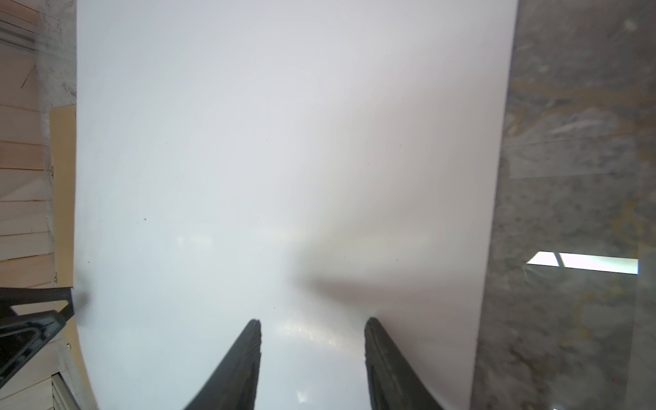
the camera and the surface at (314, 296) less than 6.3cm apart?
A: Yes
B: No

B

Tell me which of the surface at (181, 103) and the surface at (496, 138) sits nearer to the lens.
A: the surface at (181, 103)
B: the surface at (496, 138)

B

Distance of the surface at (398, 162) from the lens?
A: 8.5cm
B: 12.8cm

A

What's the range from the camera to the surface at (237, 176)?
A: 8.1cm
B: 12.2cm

B

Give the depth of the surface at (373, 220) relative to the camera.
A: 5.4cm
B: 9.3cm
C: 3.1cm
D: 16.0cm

B

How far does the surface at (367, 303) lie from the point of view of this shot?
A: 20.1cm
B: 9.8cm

B

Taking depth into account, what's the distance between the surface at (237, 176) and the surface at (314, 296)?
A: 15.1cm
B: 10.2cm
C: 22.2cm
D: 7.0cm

D

